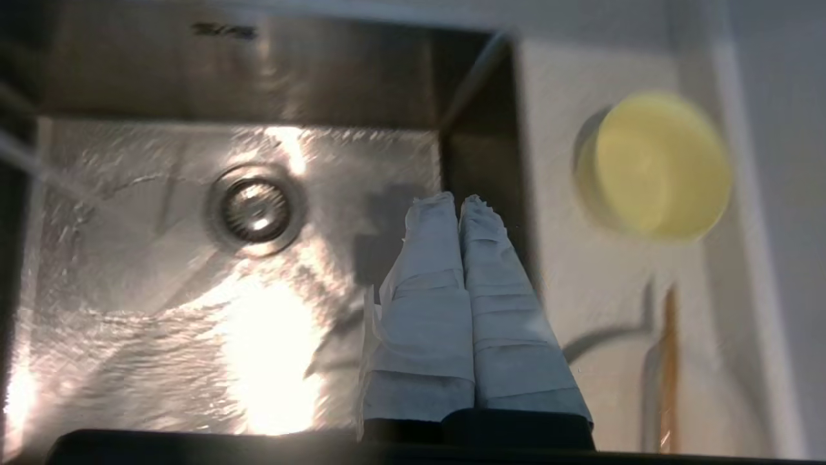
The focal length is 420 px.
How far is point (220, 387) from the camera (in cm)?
46.9
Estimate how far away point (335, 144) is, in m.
0.549
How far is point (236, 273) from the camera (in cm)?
50.1
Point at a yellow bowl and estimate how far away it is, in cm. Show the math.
Location: (652, 175)
Endpoints: (580, 149), (731, 179)
Apparent size = sqrt((731 - 580)^2 + (179 - 149)^2) = 154 px
Physical size: about 12.4 cm
Distance from the camera = focal length * physical size / apparent size = 420 * 12.4 / 154 = 33.8 cm
